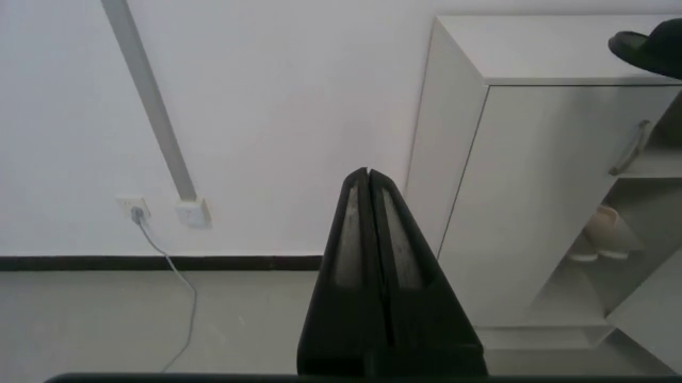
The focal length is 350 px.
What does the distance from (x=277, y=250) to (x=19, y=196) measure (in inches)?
24.77

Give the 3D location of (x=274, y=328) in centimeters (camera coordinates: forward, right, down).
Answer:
(89.6, -16.6, 34.0)

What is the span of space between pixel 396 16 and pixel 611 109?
34.5 cm

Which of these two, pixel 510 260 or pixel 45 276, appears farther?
pixel 45 276

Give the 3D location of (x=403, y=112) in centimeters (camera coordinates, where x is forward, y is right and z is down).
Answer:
(69.4, 12.7, -16.7)

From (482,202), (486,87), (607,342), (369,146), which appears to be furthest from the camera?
(607,342)

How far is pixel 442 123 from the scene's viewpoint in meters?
0.538

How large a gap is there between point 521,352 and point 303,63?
2.782 ft

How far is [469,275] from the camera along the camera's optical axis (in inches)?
24.58

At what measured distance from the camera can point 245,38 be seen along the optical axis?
1.979 feet

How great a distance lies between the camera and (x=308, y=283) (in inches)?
38.45

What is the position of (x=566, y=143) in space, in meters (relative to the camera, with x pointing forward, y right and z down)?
(0.444, 0.291, -0.068)

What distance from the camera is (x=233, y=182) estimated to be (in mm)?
807

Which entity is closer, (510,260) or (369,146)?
(510,260)

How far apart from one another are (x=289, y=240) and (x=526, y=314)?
0.601 meters

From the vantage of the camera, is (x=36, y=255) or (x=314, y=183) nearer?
(x=314, y=183)

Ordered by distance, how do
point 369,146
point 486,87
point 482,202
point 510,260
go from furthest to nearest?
1. point 369,146
2. point 510,260
3. point 482,202
4. point 486,87

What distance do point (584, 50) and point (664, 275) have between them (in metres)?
0.488

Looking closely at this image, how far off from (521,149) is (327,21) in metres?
0.373

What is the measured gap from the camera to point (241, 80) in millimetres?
651

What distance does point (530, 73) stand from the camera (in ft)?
1.265

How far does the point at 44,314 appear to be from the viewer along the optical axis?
921 millimetres

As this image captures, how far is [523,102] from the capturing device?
40.1 centimetres
